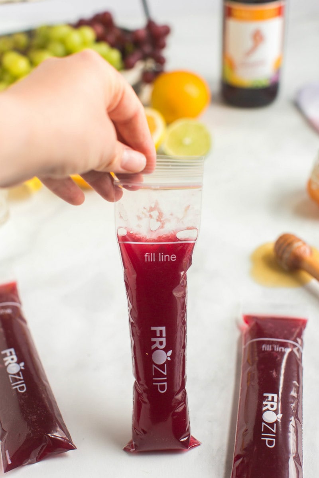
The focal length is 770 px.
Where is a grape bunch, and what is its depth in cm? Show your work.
Pixel: (133, 42)
Edge pixels: (81, 18), (164, 59)
Size in pixels = √((164 − 81)² + (59 − 18)²) = 93 px
Real size ≈ 11.2 cm
Depth = focal length × real size ÷ size in pixels = 770 × 11.2 ÷ 93 = 92.7 cm
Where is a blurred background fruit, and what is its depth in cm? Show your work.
Pixel: (180, 95)
Edge pixels: (151, 95), (210, 93)
Size in pixels = √((210 − 151)² + (95 − 93)²) = 59 px
Real size ≈ 6.9 cm
Depth = focal length × real size ÷ size in pixels = 770 × 6.9 ÷ 59 = 90.1 cm
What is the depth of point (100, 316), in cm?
69.8
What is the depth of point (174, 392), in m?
0.592
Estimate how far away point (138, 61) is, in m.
0.915
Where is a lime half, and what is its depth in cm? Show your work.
Pixel: (186, 138)
Edge pixels: (163, 140), (210, 137)
Size in pixels = √((210 − 163)² + (140 − 137)²) = 47 px
Real size ≈ 5.3 cm
Depth = focal length × real size ÷ size in pixels = 770 × 5.3 ÷ 47 = 86.8 cm
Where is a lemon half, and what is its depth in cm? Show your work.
Pixel: (156, 125)
Edge pixels: (151, 108), (158, 148)
Size in pixels = √((158 − 151)² + (148 − 108)²) = 41 px
Real size ≈ 4.5 cm
Depth = focal length × real size ÷ size in pixels = 770 × 4.5 ÷ 41 = 84.5 cm
